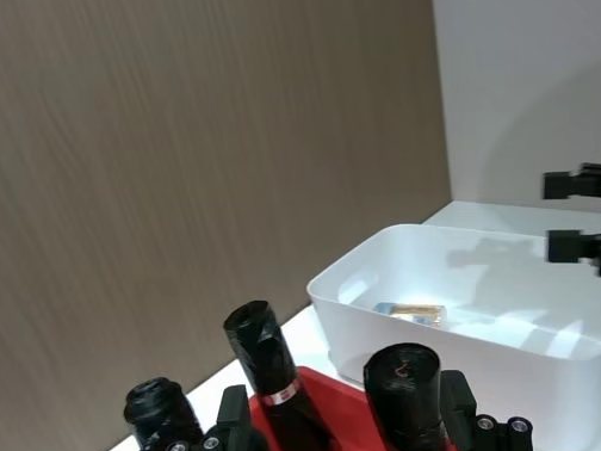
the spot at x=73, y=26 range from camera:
45 centimetres.
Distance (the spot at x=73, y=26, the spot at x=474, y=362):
47 centimetres.
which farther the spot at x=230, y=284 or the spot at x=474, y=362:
The spot at x=230, y=284.
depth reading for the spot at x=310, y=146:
68 centimetres.
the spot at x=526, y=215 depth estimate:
82 centimetres.
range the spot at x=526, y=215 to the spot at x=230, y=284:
54 centimetres.
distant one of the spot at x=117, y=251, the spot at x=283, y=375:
The spot at x=117, y=251.
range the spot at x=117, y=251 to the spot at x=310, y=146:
30 centimetres.
